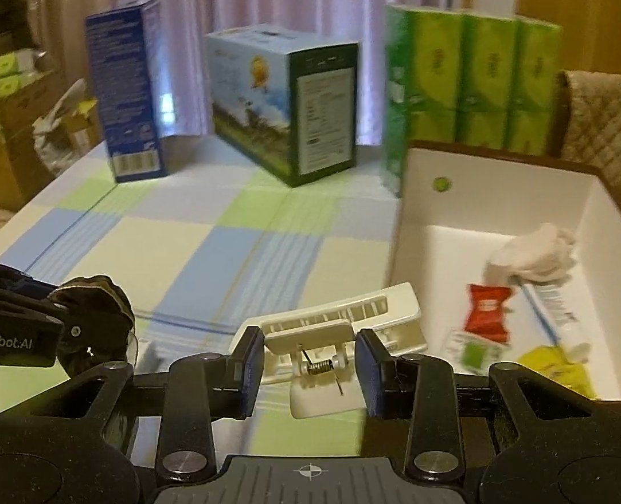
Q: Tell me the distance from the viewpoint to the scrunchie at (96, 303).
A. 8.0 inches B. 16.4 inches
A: A.
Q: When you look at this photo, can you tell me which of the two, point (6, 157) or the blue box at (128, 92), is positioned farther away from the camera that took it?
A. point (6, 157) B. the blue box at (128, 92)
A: A.
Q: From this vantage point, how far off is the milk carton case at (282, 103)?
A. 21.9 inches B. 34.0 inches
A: A.
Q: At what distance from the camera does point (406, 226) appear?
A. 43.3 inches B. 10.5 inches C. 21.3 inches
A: C.
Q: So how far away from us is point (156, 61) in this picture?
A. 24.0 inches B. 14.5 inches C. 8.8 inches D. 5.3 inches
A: A.
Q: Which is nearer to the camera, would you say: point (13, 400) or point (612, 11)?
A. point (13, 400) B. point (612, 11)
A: A.
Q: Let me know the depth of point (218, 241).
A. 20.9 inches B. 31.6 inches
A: A.
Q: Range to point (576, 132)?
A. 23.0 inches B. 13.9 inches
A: A.
